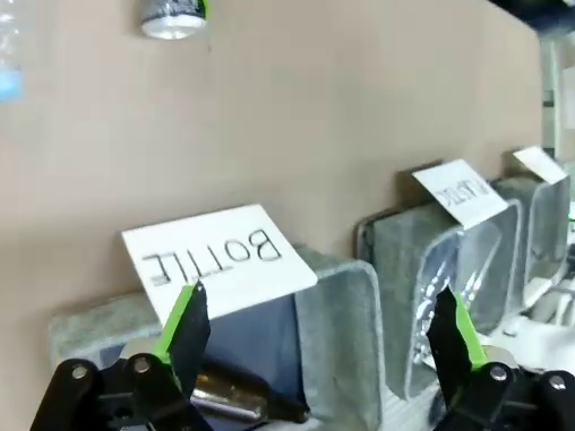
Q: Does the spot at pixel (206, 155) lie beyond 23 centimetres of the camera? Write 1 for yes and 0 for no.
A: 1
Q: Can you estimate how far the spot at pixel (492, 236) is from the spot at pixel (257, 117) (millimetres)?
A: 442 millimetres or so.
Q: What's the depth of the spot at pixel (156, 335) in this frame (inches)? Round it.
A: I'd say 10 inches.
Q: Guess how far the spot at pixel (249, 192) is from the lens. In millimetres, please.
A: About 382 millimetres from the camera.
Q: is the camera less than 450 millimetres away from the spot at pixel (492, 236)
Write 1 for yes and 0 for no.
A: 0
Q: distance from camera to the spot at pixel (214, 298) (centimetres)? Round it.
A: Looks like 28 centimetres.
